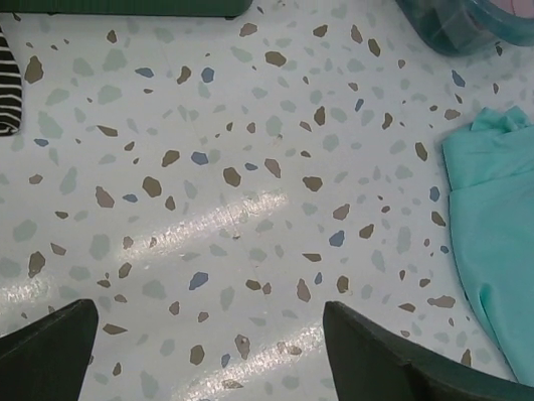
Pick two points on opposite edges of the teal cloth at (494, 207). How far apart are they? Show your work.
Real size ~ 22.7 cm
Opposite edges: (494, 111), (494, 341)
Size in the image = 341 - 111 = 230 px
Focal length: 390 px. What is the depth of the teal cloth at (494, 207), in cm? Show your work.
Distance = focal length * real size / size in the image = 390 * 22.7 / 230 = 38.5 cm
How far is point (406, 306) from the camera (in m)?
0.368
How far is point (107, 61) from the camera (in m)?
0.340
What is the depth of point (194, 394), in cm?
31.5
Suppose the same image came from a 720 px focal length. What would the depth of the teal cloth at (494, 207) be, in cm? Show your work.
Distance = focal length * real size / size in the image = 720 * 22.7 / 230 = 71.1 cm
